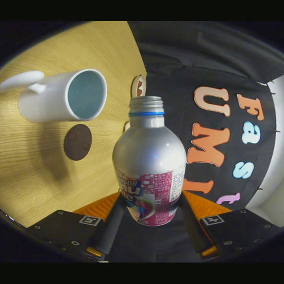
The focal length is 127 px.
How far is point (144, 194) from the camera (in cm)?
10.2
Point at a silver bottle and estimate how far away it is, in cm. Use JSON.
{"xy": [149, 158], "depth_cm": 9.1}
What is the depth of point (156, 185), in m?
0.097
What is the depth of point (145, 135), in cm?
9.7
